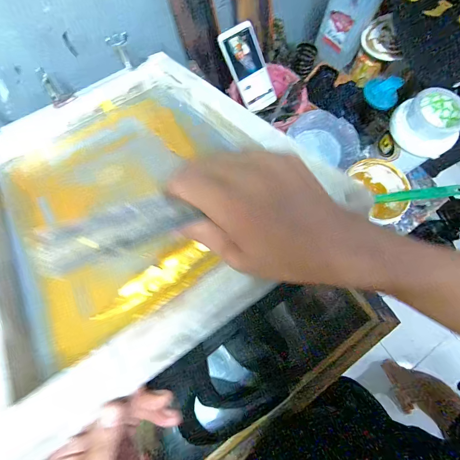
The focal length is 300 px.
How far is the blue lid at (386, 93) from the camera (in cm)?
64.0
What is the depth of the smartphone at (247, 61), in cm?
59.8
